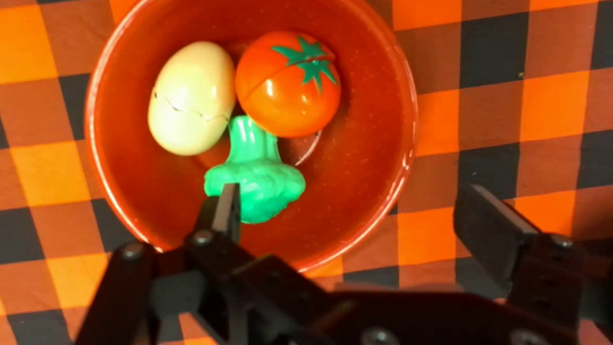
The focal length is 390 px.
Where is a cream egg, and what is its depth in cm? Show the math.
Position in the image: (192, 101)
Edges: (172, 152), (215, 44)
Size in pixels = sqrt((215 - 172)**2 + (152 - 44)**2) = 116 px
Actual size ~ 6.3 cm
Depth = focal length * actual size / size in pixels = 390 * 6.3 / 116 = 21.2 cm
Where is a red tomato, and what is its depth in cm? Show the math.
Position in the image: (287, 74)
Edges: (287, 32), (287, 137)
Size in pixels = 137 - 32 = 105 px
Actual size ~ 5.3 cm
Depth = focal length * actual size / size in pixels = 390 * 5.3 / 105 = 19.7 cm
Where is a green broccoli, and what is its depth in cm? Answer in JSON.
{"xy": [270, 181], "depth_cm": 20.6}
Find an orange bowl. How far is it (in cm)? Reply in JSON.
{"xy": [225, 1], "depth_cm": 20.1}
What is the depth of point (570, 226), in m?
0.274
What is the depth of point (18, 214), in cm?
26.3
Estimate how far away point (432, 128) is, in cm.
25.2
